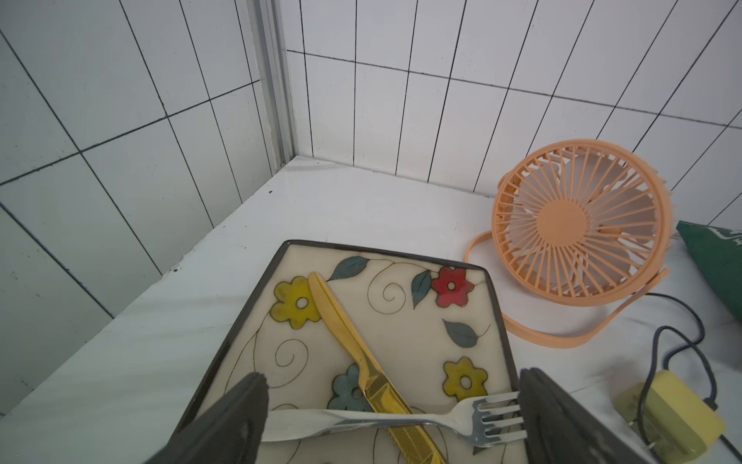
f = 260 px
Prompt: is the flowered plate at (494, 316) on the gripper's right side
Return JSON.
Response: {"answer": true}

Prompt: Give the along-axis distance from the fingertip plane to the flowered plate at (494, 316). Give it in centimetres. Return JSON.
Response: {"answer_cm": 11.5}

